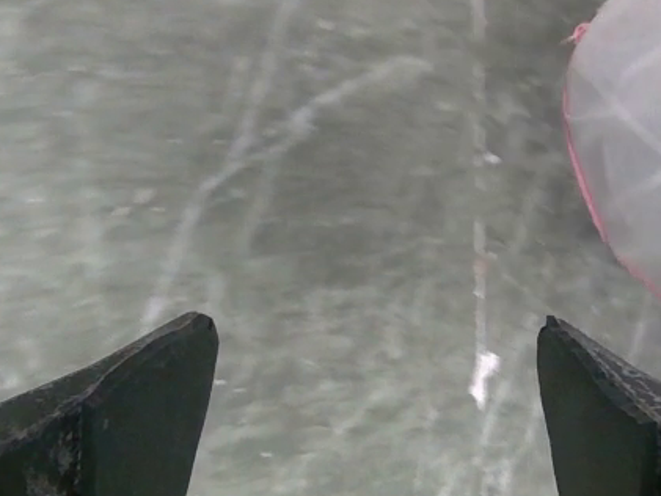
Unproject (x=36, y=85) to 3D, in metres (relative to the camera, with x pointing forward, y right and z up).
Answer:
(0.349, -0.143, 0.080)

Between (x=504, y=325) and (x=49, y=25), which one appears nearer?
(x=49, y=25)

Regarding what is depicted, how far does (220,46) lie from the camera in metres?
0.377

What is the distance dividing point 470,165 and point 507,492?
195 mm

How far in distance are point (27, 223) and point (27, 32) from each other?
96 millimetres

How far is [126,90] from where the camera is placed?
1.182 ft

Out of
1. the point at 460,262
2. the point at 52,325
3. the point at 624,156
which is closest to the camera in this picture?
the point at 624,156

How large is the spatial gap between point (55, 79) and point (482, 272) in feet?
0.830

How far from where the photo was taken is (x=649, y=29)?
0.236 metres

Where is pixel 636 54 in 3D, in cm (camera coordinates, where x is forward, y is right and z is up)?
(24.2, 11.5, 7.3)

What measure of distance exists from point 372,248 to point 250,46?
0.431 ft

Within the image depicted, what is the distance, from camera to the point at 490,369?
39.3 cm

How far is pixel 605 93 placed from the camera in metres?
0.258

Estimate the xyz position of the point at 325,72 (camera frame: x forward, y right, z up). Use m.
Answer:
(0.392, -0.002, 0.100)

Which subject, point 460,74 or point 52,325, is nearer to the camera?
point 52,325

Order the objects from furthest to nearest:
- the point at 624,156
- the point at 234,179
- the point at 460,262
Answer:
the point at 460,262, the point at 234,179, the point at 624,156

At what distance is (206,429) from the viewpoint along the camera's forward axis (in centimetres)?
34.7

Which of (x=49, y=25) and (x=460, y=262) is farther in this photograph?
(x=460, y=262)

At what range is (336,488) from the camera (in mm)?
360

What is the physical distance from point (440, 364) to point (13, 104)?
0.259 m

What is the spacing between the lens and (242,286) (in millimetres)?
362

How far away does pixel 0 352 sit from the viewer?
12.94 inches

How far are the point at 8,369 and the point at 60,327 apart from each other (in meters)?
0.028
